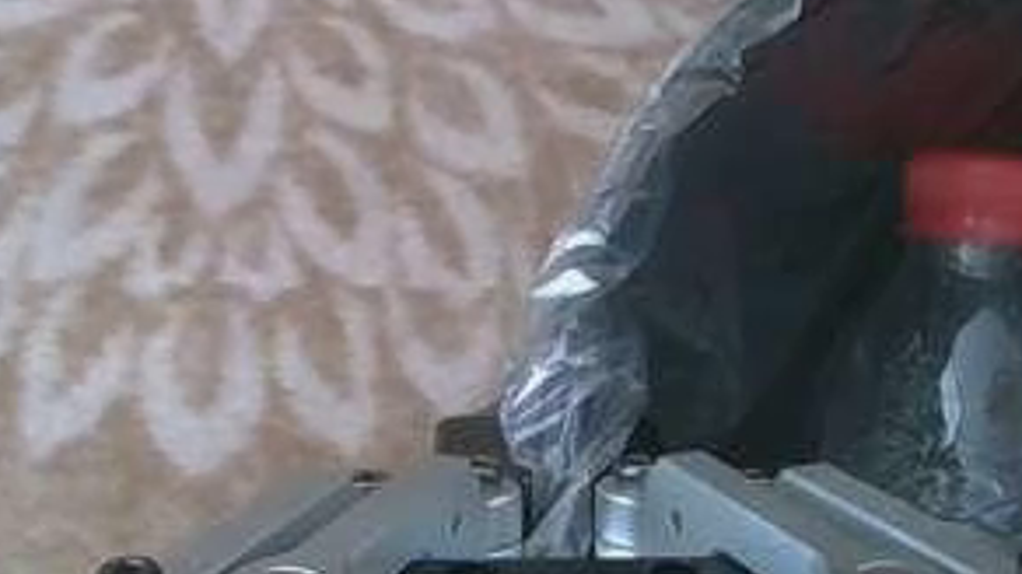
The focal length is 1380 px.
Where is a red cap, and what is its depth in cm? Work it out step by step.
Pixel: (967, 194)
Edge pixels: (975, 244), (981, 157)
Size in pixels = √((981 − 975)² + (244 − 157)²) = 87 px
Physical size ≈ 1.5 cm
Distance = focal length × physical size ÷ size in pixels = 1380 × 1.5 ÷ 87 = 23.8 cm
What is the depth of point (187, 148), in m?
0.499
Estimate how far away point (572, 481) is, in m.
0.171
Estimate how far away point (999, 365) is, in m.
0.248
